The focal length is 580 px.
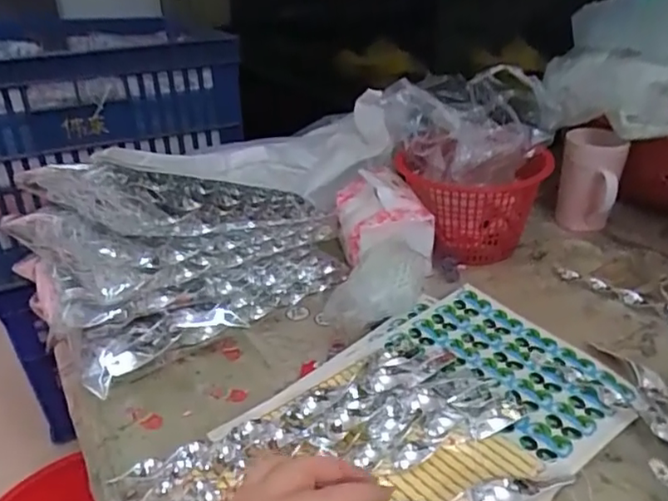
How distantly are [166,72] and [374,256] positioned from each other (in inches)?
26.66

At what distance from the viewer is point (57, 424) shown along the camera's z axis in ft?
4.228

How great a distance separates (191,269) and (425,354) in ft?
0.857

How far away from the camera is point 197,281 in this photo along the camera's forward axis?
61.6 centimetres

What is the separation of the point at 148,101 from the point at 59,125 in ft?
0.568

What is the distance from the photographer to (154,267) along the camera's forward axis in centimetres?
58.3

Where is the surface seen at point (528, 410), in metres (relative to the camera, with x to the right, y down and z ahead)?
(0.169, 0.138, 0.497)

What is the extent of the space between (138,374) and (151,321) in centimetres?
5.8

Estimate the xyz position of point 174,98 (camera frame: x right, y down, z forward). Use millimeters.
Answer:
(-324, -310, 1183)

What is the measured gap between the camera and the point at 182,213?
1.950ft

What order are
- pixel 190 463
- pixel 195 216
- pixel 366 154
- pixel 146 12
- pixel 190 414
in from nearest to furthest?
pixel 190 463
pixel 190 414
pixel 195 216
pixel 366 154
pixel 146 12

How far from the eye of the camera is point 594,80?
2.824ft

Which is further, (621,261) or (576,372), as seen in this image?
(621,261)

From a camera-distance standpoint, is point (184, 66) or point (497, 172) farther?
point (184, 66)

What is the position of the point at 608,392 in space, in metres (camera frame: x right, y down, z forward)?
(0.238, 0.123, 0.496)

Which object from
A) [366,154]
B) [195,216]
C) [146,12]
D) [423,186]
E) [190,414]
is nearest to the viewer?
[190,414]

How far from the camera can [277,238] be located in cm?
69.8

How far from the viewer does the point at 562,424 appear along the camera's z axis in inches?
19.03

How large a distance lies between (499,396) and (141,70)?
0.909 meters

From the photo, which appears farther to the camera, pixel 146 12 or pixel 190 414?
pixel 146 12

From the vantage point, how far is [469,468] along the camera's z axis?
0.454 m

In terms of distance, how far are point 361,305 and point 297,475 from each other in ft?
0.916

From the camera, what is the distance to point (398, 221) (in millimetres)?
685
